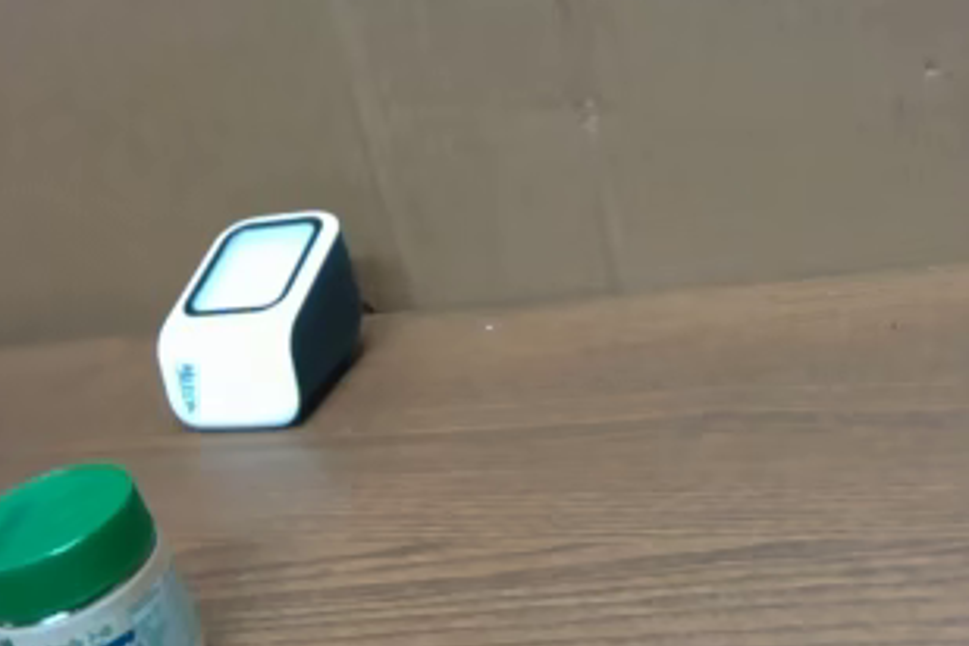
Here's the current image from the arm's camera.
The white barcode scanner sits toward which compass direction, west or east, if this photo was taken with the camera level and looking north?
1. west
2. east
1
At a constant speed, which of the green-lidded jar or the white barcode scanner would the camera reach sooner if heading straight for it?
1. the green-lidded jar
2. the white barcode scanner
1
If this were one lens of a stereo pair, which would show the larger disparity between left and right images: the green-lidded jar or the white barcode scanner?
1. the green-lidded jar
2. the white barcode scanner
1
